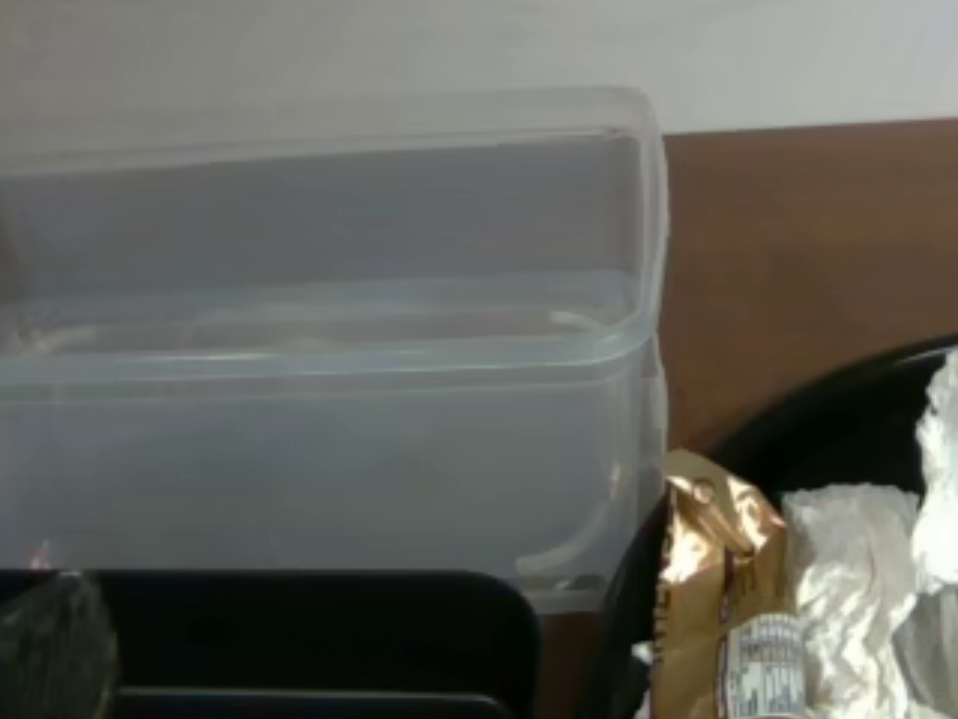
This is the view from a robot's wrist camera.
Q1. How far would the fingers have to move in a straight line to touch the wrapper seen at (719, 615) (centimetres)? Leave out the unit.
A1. 19.0

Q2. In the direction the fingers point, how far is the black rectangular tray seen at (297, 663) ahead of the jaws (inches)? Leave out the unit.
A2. 5.2

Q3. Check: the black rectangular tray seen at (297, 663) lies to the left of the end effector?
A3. Yes.

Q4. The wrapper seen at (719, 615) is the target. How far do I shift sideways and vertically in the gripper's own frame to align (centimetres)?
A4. 3.6 right and 13.2 down

